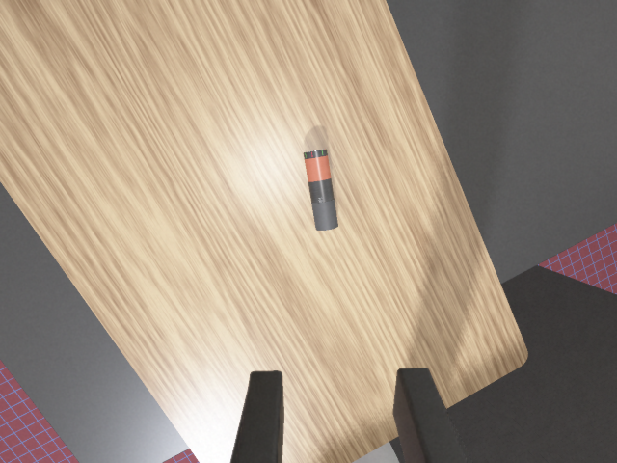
- Need depth of the battery at (321,189) from the camera. (in cm)
- Looks like 34 cm.
- Next, the distance between the spot at pixel (179,120) and the battery at (321,189). (in cm)
- About 13 cm.
- Quick check: how far is the spot at pixel (556,92) from the spot at pixel (256,95)? (in cm)
- I'd say 29 cm.
- The spot at pixel (556,92) is how far from the camera? (in cm)
- Approximately 38 cm.
- camera to the spot at pixel (432,147) distance pls
(in cm)
- About 37 cm.
- Has the spot at pixel (292,95) got more than 70 cm of space between it and the camera? Answer yes or no.
- no
- If I drew a straight line from the spot at pixel (453,53) to the spot at pixel (432,147), how long would it be? (in cm)
- Close to 8 cm.
- What's the camera depth reading for the spot at pixel (256,95)? (in cm)
- Roughly 34 cm from the viewpoint.
